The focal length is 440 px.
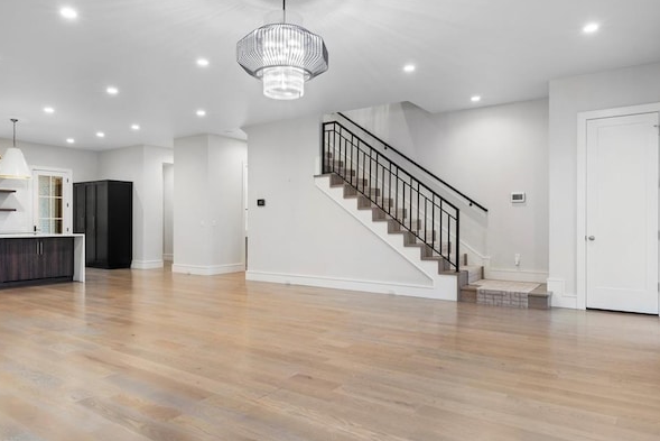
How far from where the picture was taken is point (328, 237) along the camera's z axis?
7.58 metres

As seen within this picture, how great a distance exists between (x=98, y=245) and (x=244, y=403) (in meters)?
9.51

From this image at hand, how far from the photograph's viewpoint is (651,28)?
163 inches

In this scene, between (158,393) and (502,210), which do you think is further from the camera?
(502,210)

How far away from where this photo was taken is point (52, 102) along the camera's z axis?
683 cm

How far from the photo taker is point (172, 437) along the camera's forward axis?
227 cm

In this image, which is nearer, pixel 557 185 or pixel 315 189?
pixel 557 185

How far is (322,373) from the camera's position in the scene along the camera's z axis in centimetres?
323

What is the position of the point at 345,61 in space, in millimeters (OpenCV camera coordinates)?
(180, -1816, 5042)

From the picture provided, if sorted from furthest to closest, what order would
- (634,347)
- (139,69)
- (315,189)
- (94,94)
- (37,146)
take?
(37,146), (315,189), (94,94), (139,69), (634,347)

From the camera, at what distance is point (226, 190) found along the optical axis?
960cm

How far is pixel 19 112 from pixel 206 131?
313cm

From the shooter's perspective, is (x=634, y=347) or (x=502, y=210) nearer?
(x=634, y=347)

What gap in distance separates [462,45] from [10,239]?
749 centimetres

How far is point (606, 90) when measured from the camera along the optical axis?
5.31m

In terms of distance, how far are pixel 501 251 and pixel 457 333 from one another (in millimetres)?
3085

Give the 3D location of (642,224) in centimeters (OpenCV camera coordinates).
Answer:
(364, 5, 513)

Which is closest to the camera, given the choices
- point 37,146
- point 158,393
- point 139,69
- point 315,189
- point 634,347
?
point 158,393

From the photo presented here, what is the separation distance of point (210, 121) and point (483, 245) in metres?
5.29

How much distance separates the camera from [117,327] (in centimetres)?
463

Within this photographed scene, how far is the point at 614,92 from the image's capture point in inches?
207

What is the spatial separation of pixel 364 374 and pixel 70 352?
2462 millimetres

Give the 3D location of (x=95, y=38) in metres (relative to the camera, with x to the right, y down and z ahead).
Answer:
(-2.33, -1.81, 4.42)
